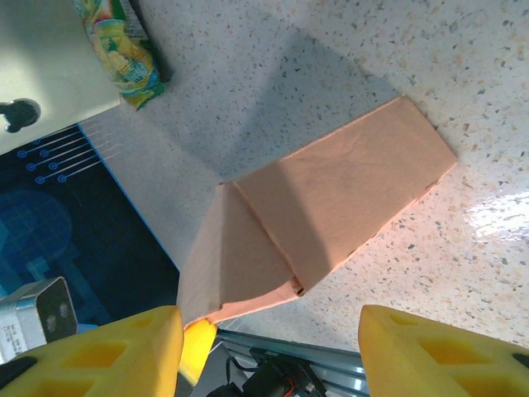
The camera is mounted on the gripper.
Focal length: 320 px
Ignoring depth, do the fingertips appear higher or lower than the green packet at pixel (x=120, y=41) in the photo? The fingertips are lower in the photo.
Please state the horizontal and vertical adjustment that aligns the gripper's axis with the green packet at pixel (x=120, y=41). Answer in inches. The in-plane displacement from the gripper axis to the green packet at pixel (x=120, y=41) amounts to 4.9 in to the left and 2.9 in up.
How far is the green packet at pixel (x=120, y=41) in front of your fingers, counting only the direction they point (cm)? Still 23.2 cm.
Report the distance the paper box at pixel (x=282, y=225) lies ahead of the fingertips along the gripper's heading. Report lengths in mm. The paper box at pixel (x=282, y=225) is 23 mm ahead.
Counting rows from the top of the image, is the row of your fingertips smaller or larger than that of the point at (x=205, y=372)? The row number is smaller for the fingertips.
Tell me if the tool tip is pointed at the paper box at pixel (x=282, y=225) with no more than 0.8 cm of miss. no
